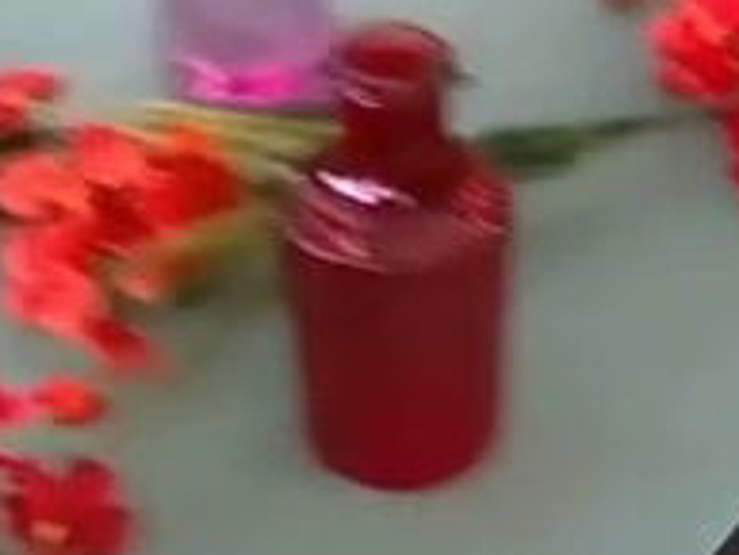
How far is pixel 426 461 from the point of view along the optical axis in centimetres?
35.1

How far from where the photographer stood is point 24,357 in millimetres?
404

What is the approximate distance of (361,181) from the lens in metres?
0.306

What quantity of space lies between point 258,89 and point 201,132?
2.95 inches

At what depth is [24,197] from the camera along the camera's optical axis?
1.269ft

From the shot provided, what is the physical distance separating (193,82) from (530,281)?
0.155 meters

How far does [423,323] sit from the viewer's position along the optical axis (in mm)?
318

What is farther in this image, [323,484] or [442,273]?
[323,484]

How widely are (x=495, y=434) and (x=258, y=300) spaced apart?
96mm

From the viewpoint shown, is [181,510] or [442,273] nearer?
[442,273]

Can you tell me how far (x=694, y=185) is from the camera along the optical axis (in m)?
0.456

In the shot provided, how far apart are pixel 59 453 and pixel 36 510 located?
0.036 meters

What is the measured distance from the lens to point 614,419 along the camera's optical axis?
37.2 centimetres

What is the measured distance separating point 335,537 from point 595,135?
7.50 inches

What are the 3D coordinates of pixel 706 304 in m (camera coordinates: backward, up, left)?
(-0.407, -0.009, -0.112)

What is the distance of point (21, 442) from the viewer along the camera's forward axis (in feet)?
1.247

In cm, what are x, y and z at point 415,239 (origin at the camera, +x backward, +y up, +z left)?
(-30.7, 0.9, -1.2)

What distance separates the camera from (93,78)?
51.3 centimetres

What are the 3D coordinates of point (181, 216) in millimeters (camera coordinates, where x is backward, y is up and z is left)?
(-395, 18, 52)

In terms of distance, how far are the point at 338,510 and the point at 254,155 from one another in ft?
0.413
